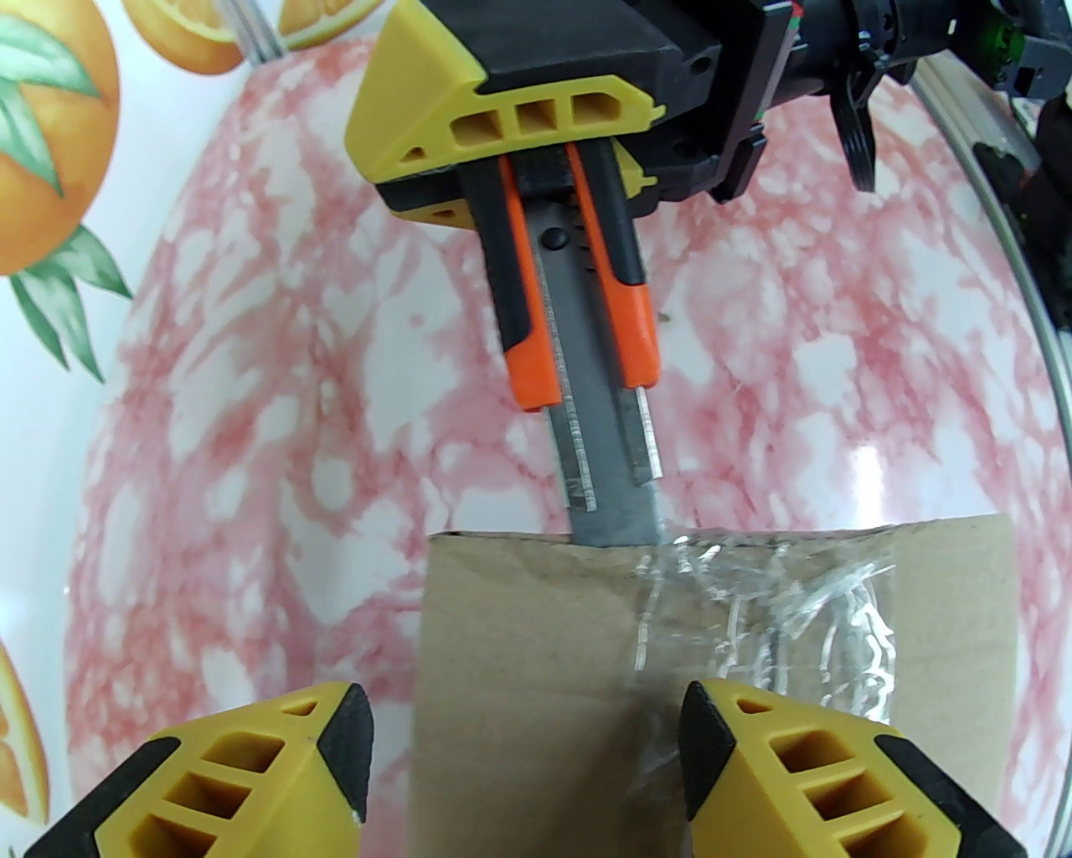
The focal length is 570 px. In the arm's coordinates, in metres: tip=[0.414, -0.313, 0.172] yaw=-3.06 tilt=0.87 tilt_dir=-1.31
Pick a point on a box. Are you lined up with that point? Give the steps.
Box: pixel (536, 671)
Where the gripper would land if lowered vertically: (508, 686)
Gap right in the image: about 0.005 m
Gap up in the image: about 0.004 m
Image right, in the arm's axes = (cos(yaw), sin(yaw)) = (cos(-3.06), sin(-3.06)) = (-0.997, -0.082)
Image up, in the arm's axes = (-sin(yaw), cos(yaw)) = (0.082, -0.997)
Move = gap right * image right + gap up * image up = 0.005 * (-0.997, -0.082) + 0.004 * (0.082, -0.997) = (-0.005, -0.004) m
New position = tip + move = (0.414, -0.313) + (-0.005, -0.004) = (0.409, -0.317) m
Distance to move = sqrt((-0.005)^2 + (-0.004)^2) = 0.006 m
Lined up (within 0.02 m)? 0.006 < 0.02, so yes
